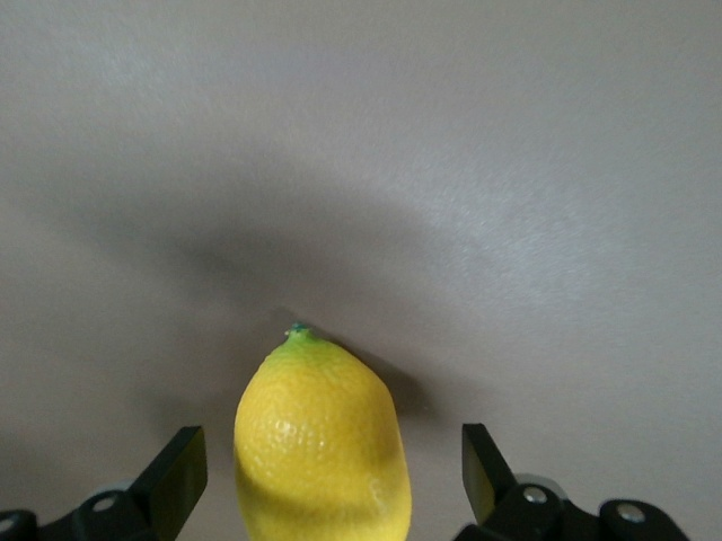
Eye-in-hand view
Question: Determine how far the end effector tips are from the lemon @ (322,444). Report lengths in cm.
Answer: 3.4

